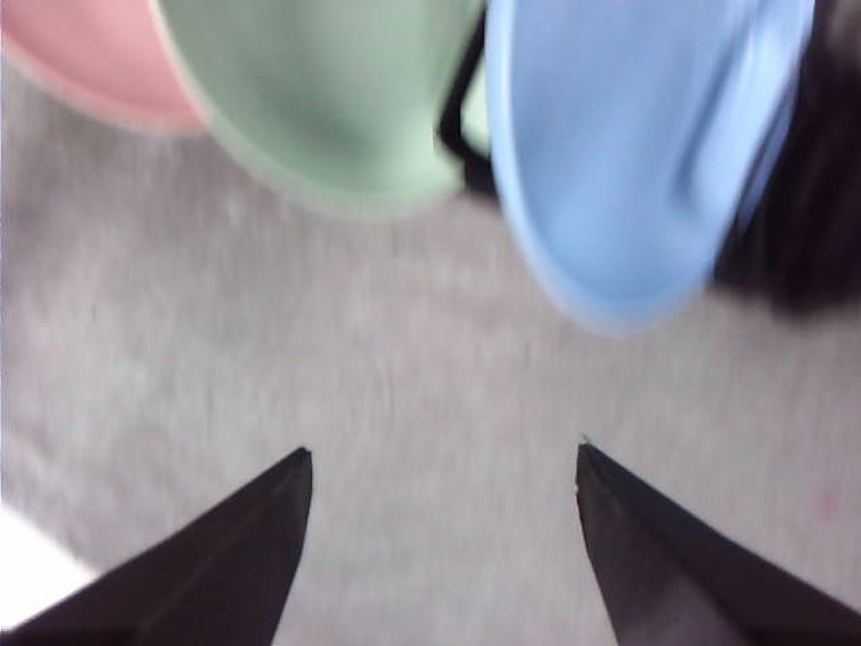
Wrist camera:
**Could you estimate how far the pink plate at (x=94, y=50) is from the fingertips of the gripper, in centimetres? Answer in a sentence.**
The gap from the gripper tips to the pink plate at (x=94, y=50) is around 32.0 centimetres.

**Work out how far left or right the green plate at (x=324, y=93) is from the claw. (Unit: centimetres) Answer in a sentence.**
To line the gripper up with the green plate at (x=324, y=93), it needs to move 5.7 centimetres to the left.

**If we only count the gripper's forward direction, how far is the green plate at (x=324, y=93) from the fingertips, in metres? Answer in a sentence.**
The remaining forward travel before the fingers are even with the green plate at (x=324, y=93) is 0.211 metres.

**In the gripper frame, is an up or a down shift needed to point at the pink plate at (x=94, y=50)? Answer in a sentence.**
In the tool frame, pointing straight at the pink plate at (x=94, y=50) requires the gripper to move up.

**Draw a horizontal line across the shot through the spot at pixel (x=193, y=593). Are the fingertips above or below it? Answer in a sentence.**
The fingertips appear above the spot at pixel (x=193, y=593) in the shot.

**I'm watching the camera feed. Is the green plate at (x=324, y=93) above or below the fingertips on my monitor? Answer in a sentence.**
In the camera image, the green plate at (x=324, y=93) is above the fingertips.

